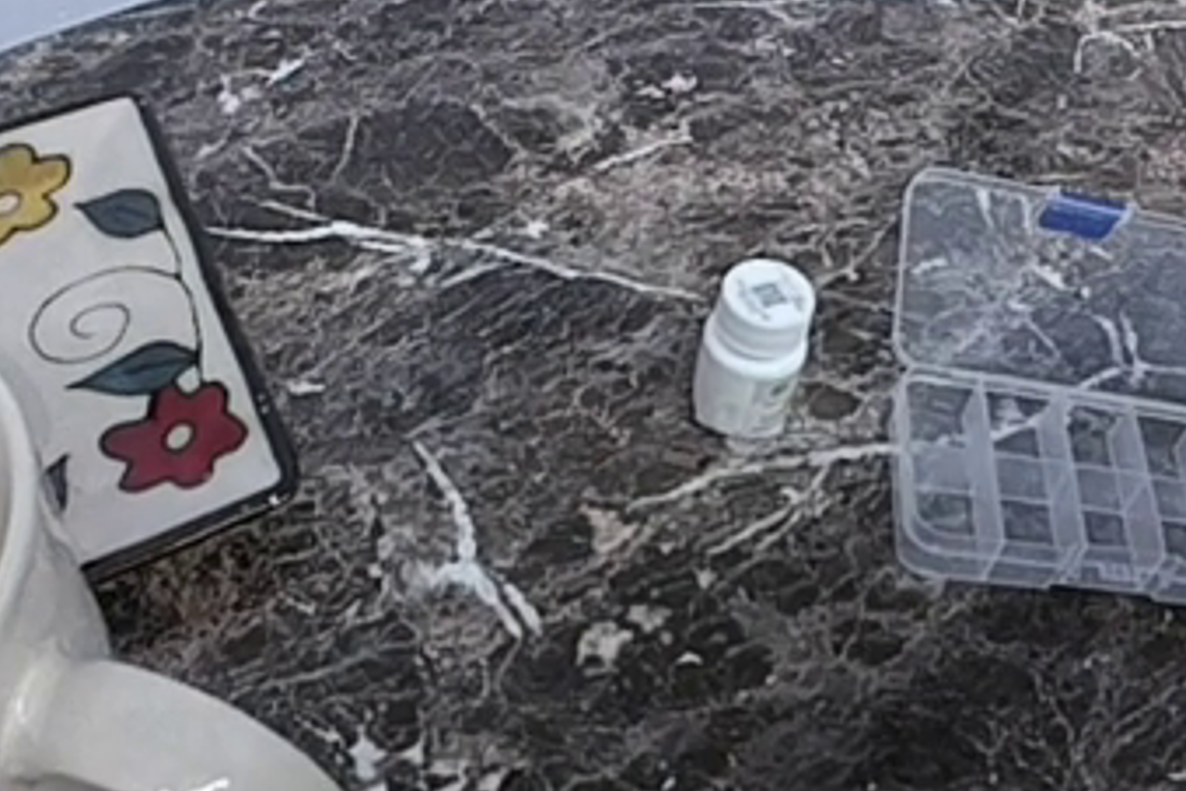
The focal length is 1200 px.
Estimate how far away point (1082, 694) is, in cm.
31.6
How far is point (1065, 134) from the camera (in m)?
0.48
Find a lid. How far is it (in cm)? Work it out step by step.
Location: (1026, 281)
Endpoints: (1067, 386), (1096, 199)
Apparent size = √((1096 - 1067)² + (386 - 199)²) = 189 px
Actual size ≈ 6.3 cm
Distance = focal length · actual size / apparent size = 1200 · 6.3 / 189 = 40.0 cm
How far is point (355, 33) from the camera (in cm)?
45.2
